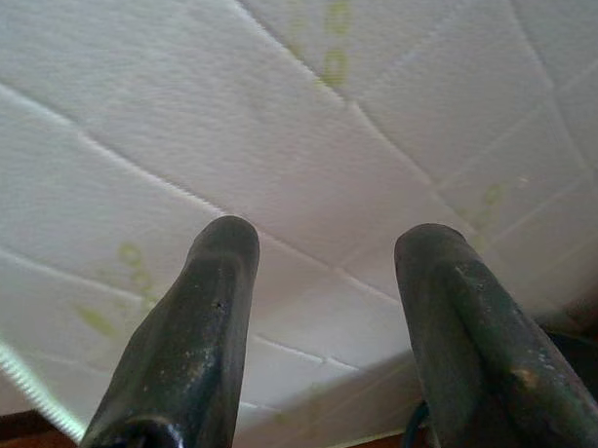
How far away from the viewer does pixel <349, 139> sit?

roughly 10.2 inches

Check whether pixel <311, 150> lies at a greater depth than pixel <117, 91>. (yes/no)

yes

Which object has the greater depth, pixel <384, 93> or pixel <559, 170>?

pixel <559, 170>

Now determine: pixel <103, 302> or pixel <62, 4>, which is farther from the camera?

pixel <103, 302>

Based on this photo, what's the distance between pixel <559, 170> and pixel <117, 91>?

roughly 13.3 inches

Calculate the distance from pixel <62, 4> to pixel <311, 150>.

roughly 5.9 inches

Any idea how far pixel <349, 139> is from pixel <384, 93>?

roughly 1.4 inches

